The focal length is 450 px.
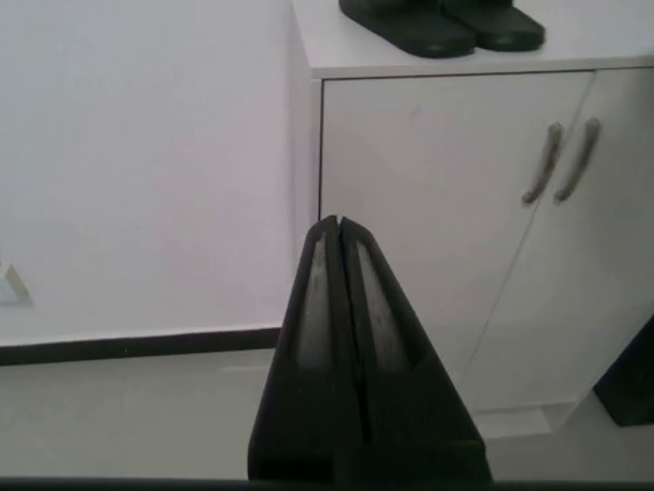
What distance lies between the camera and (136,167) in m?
0.739

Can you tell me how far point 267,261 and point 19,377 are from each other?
2.188 ft

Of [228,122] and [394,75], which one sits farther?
[228,122]

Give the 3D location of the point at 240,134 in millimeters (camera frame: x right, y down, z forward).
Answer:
(-145, -185, 730)

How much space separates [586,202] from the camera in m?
0.541

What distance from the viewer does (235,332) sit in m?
1.036

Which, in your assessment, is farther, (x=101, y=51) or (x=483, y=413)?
(x=483, y=413)

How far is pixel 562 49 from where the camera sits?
424 millimetres

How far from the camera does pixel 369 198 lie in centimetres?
48.1

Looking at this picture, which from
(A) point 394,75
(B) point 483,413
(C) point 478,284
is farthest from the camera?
(B) point 483,413

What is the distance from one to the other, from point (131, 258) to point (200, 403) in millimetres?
371

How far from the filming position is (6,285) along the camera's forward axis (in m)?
0.828

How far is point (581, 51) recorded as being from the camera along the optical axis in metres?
0.421

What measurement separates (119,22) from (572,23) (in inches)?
22.45

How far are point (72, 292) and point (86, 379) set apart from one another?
0.243 meters

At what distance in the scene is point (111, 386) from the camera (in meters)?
0.993

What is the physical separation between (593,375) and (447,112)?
67.2cm

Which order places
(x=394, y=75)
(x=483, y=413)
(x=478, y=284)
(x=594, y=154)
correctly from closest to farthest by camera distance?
(x=394, y=75), (x=594, y=154), (x=478, y=284), (x=483, y=413)

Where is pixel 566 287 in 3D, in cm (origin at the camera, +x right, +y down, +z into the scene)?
(34.0, 5.9, 64.6)

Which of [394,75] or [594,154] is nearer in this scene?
[394,75]

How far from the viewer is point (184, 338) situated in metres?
1.025

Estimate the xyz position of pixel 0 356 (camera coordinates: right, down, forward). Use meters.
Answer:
(-0.762, 0.259, 0.976)

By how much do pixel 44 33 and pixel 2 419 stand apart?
82.7 centimetres
